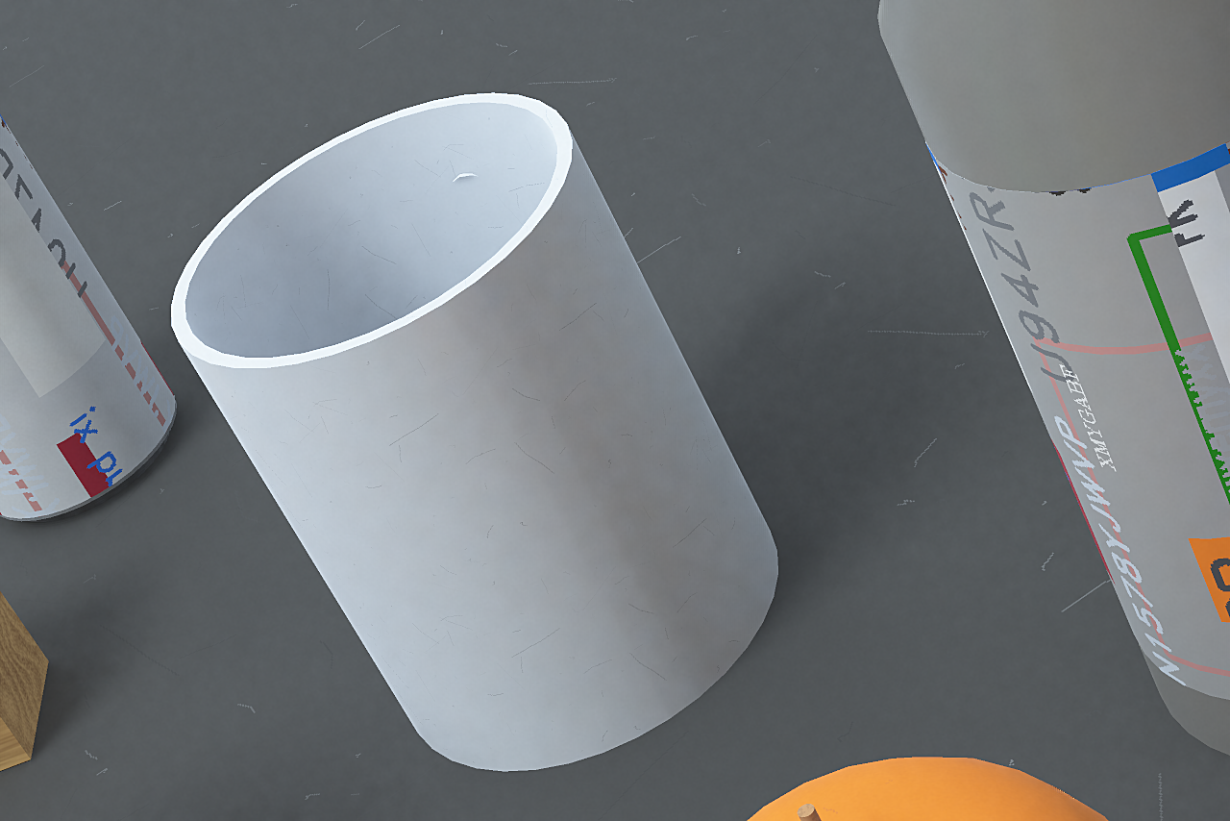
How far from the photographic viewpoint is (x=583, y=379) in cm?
54.7

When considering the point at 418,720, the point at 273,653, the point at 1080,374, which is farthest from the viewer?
the point at 273,653

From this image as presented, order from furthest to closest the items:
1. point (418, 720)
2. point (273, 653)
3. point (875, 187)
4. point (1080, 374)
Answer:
1. point (875, 187)
2. point (273, 653)
3. point (418, 720)
4. point (1080, 374)

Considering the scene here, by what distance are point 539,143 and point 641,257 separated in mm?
146

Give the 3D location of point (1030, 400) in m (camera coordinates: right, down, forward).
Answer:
(0.084, -0.002, 0.613)

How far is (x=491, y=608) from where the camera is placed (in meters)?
0.560

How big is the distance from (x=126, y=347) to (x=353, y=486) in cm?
19.8

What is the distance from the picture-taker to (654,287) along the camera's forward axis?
708mm

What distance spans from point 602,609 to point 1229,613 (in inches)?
5.07

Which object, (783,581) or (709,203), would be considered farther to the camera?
(709,203)

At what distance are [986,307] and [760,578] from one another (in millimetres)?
92

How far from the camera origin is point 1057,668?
1.791ft

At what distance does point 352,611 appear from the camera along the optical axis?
58.1cm

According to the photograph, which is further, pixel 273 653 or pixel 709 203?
pixel 709 203

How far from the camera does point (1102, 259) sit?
1.459 ft

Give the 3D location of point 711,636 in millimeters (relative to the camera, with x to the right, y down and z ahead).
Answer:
(19, 44, 580)

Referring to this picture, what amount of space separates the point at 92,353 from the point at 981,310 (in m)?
0.216

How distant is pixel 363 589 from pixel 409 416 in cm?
4.8

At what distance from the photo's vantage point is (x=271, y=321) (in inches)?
23.42

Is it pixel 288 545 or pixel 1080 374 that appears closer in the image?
pixel 1080 374

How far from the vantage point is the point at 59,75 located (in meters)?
0.961

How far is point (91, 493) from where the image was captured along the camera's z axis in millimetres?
728

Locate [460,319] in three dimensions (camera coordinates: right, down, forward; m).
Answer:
(-0.027, -0.016, 0.529)
